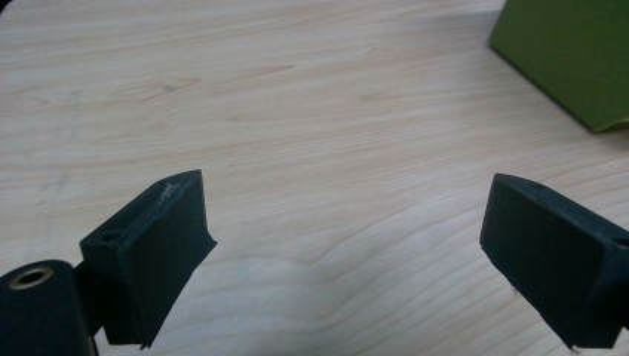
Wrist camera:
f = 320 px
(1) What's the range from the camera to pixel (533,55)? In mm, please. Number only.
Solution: 235
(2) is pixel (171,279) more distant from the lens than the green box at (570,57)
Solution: no
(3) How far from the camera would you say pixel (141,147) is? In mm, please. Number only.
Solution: 192
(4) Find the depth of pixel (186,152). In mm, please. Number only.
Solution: 190
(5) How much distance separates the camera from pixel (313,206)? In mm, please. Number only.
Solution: 168
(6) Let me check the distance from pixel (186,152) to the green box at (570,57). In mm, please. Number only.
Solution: 254
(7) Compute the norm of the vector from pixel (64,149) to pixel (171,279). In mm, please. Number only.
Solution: 165
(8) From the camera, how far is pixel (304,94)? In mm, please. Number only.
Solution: 229
